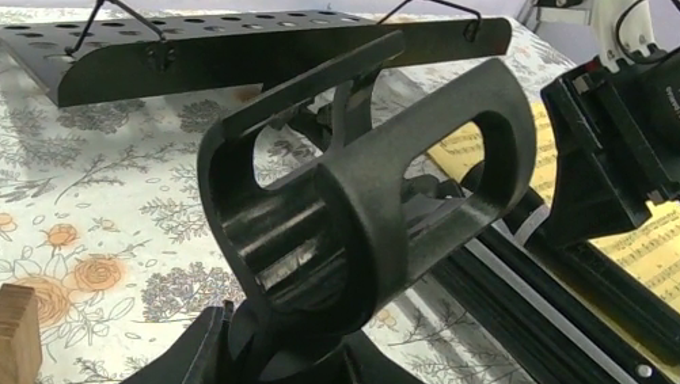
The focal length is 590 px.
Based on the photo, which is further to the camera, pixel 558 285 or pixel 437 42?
pixel 437 42

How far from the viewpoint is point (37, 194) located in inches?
14.71

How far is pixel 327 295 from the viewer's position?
0.091 m

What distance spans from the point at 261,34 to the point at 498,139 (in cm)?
30.2

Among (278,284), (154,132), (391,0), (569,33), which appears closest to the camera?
(278,284)

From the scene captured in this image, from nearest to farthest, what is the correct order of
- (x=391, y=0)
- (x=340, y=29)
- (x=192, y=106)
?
(x=340, y=29) < (x=192, y=106) < (x=391, y=0)

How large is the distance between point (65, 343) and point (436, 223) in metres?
0.268

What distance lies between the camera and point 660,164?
1.132 ft

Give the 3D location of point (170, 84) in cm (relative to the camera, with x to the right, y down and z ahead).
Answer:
(-10.5, -6.6, 35.8)

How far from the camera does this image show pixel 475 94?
97 mm

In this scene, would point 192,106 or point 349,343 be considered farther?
point 192,106

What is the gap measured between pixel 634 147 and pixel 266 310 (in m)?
0.314

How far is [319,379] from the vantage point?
101 millimetres

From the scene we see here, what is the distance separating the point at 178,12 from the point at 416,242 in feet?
1.994

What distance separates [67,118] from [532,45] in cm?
64.0

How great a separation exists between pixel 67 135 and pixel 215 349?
378 millimetres

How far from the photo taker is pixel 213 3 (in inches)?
26.26

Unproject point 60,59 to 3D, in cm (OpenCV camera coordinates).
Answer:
(-20.0, -9.5, 40.7)

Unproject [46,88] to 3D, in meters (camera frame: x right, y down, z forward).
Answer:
(-0.179, -0.063, 0.347)

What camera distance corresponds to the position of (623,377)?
310 millimetres

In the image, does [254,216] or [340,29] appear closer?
[254,216]

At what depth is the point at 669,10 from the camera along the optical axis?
79.4 cm

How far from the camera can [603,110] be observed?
1.182 feet
